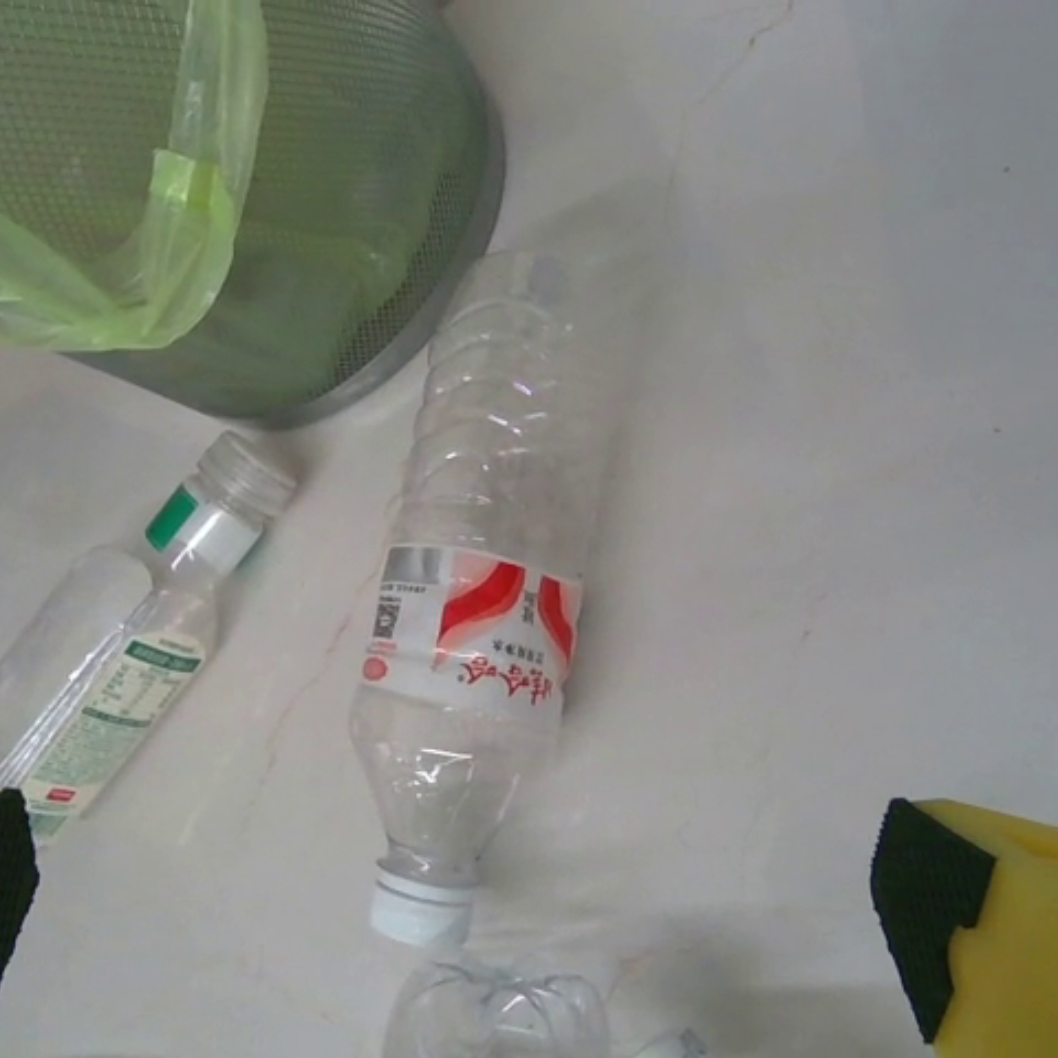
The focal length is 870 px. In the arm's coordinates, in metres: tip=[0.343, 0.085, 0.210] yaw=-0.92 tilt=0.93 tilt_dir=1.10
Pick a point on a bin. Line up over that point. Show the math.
Bin: at (369, 232)
Going straight down, the gripper lands at: (790, 836)
Offset right in the image ≈ -0.112 m
Offset up in the image ≈ 0.214 m
Image right, in the arm's axes = (cos(yaw), sin(yaw)) = (cos(-0.92), sin(-0.92)) = (0.606, -0.796)
Image up, in the arm's axes = (-sin(yaw), cos(yaw)) = (0.796, 0.606)
Move = offset right × image right + offset up × image up = -0.112 × (0.606, -0.796) + 0.214 × (0.796, 0.606) = (0.102, 0.219) m
New position = tip + move = (0.343, 0.085) + (0.102, 0.219) = (0.445, 0.304) m
Length of the move = √(0.102² + 0.219²) = 0.242 m
Lined up before moving (within 0.02 m)? 0.242 ≥ 0.02, so no
